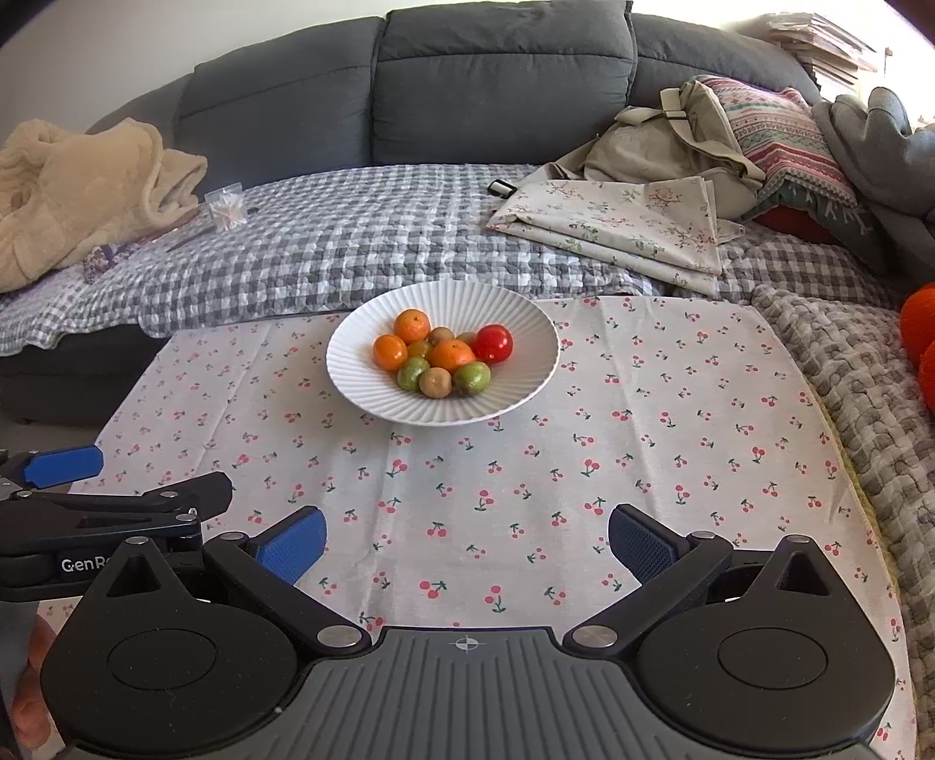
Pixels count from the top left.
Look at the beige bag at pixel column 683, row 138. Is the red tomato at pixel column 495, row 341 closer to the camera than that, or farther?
closer
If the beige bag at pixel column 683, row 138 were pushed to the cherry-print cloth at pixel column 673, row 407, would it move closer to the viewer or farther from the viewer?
closer
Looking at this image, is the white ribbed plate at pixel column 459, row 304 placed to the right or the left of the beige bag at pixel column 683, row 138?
left
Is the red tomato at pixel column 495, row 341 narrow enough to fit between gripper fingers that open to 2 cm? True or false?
False
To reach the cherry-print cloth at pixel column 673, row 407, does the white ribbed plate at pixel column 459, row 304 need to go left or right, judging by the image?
right
